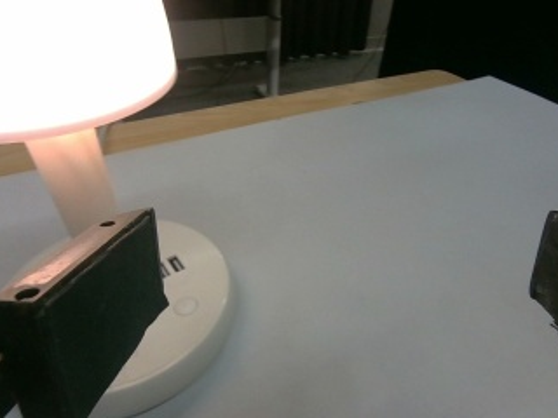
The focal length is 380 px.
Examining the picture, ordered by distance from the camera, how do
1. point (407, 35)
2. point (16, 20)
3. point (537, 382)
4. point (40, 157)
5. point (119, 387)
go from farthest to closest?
point (407, 35) > point (537, 382) > point (119, 387) > point (40, 157) > point (16, 20)

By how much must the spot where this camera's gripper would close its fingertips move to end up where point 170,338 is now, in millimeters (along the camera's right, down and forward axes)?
(-71, 55, 74)

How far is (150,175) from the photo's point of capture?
34.4cm

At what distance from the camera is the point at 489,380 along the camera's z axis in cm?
20.2

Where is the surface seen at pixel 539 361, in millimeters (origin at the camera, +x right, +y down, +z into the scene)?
(155, 91, 212)

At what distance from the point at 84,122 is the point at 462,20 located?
1178mm

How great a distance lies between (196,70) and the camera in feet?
6.57

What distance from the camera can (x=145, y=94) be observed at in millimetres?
124

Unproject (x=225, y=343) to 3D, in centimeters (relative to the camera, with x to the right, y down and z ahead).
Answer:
(-3.0, 7.7, 21.8)

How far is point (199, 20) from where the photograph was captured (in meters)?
1.69

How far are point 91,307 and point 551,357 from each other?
0.25 m

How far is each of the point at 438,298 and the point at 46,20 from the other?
0.805 feet

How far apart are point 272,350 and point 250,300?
3.8cm

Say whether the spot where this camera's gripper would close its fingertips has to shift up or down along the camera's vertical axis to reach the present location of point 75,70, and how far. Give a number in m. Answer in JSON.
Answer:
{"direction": "up", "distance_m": 0.046}

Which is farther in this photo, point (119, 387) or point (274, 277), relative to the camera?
point (274, 277)

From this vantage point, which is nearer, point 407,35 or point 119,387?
point 119,387

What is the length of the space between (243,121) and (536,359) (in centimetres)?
37.4

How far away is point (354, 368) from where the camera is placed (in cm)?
20.7

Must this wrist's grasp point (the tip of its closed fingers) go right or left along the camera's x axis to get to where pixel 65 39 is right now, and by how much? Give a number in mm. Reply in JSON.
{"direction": "left", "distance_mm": 75}

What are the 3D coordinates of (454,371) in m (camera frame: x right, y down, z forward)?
(0.099, 0.093, 0.206)

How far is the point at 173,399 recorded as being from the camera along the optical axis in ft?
0.64

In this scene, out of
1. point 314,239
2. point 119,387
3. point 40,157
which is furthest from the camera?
point 314,239

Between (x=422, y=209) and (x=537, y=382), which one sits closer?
(x=537, y=382)

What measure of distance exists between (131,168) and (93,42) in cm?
25.7

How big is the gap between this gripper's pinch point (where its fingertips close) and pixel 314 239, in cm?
17.5

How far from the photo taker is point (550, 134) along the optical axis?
436 millimetres

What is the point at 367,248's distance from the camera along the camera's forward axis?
28.0 centimetres
